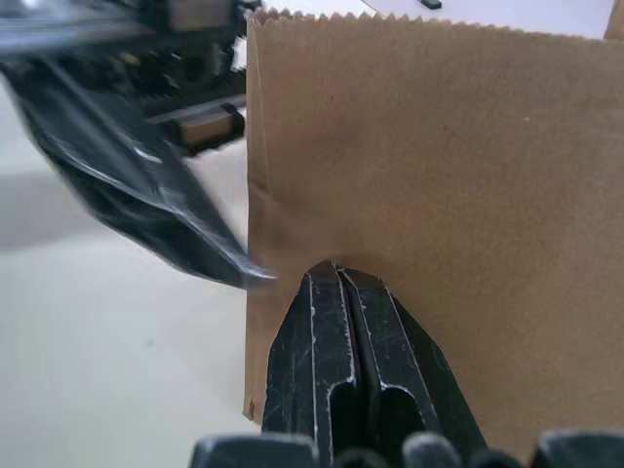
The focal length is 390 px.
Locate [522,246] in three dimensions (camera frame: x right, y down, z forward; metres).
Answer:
(0.046, 0.003, 0.083)

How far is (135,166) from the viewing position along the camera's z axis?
0.080m

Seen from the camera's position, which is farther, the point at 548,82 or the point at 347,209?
the point at 347,209

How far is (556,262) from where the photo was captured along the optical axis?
3.25 inches

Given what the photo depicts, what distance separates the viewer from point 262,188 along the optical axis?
0.304 feet

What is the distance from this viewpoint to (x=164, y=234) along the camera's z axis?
0.260 feet

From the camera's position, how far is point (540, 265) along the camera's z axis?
0.084m

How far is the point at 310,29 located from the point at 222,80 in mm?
61

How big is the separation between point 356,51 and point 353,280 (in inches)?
1.88

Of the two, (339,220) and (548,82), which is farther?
(339,220)

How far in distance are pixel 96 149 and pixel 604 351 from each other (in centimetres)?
12.3

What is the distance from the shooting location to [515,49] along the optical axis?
0.068 meters

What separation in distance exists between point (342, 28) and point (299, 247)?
50 millimetres

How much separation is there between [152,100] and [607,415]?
15.0cm

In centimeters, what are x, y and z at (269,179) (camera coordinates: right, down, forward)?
(-0.9, -1.3, 9.0)

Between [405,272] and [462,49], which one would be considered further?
[405,272]

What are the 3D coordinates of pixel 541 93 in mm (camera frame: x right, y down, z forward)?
(43, -26, 70)

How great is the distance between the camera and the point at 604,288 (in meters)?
0.082

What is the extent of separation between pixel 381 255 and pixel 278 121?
0.130 ft

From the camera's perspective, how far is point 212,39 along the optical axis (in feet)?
0.374

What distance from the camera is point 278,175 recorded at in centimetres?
8.9
